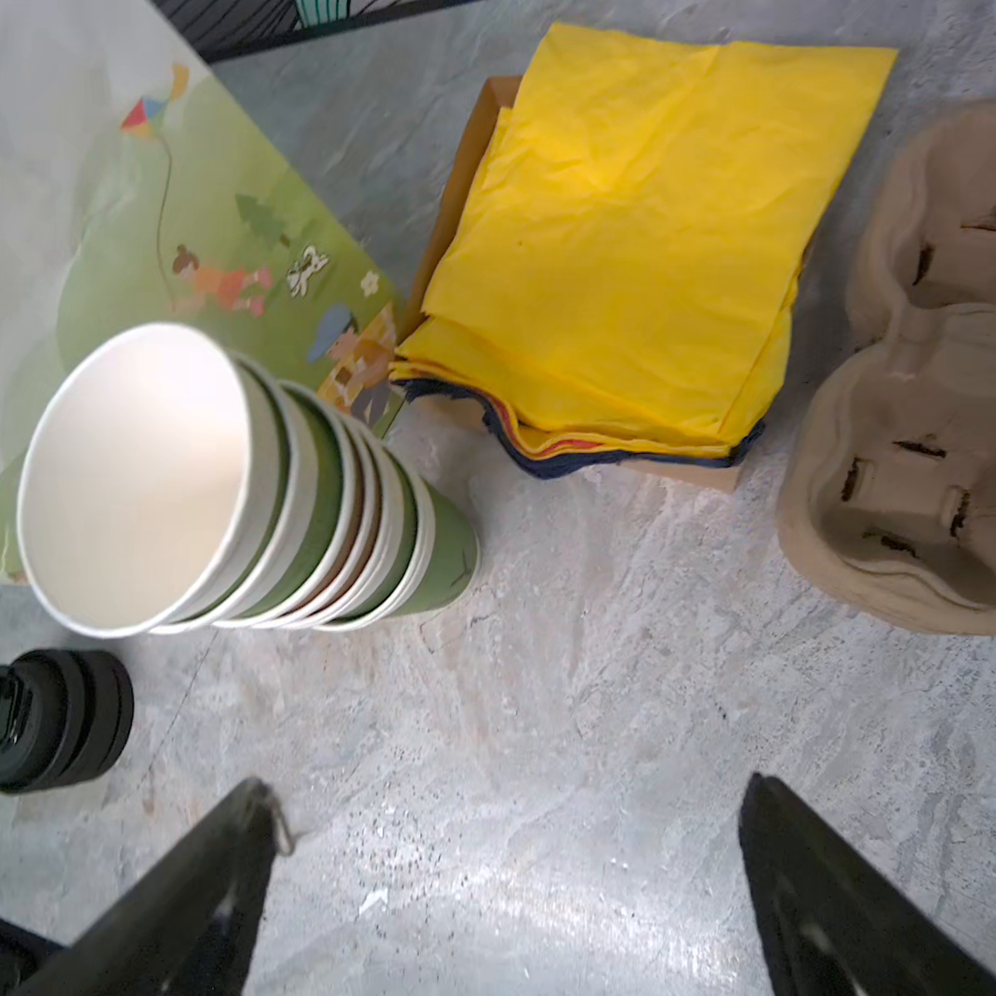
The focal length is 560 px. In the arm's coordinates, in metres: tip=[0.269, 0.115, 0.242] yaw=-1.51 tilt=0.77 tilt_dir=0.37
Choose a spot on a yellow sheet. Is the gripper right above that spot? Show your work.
Yellow sheet: at (612, 288)
Going straight down, the gripper lands at: (621, 700)
Error right in the picture ≈ 0.010 m
Error up in the picture ≈ 0.213 m
Picture right, in the arm's axes = (cos(yaw), sin(yaw)) = (cos(-1.51), sin(-1.51)) = (0.061, -0.998)
Picture up, in the arm's axes = (-sin(yaw), cos(yaw)) = (0.998, 0.061)
Move = error right × picture right + error up × picture up = 0.010 × (0.061, -0.998) + 0.213 × (0.998, 0.061) = (0.213, 0.003) m
New position = tip + move = (0.269, 0.115) + (0.213, 0.003) = (0.482, 0.118) m
Length of the move = √(0.213² + 0.003²) = 0.213 m
Lined up (within 0.02 m)? 0.213 ≥ 0.02, so no
